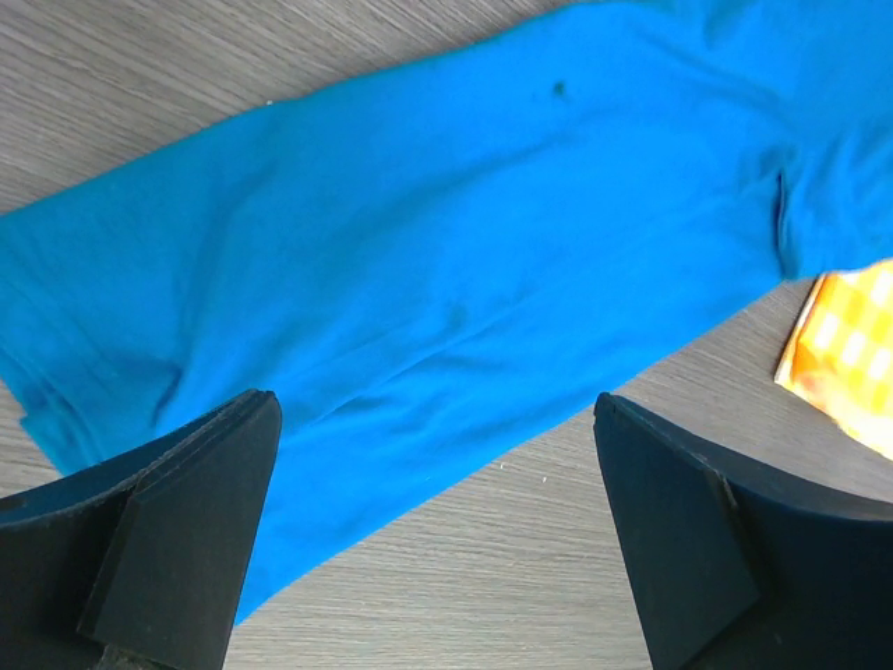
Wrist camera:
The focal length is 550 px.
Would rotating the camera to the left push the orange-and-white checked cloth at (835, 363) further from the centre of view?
yes
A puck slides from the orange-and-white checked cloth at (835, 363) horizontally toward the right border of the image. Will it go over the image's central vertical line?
no
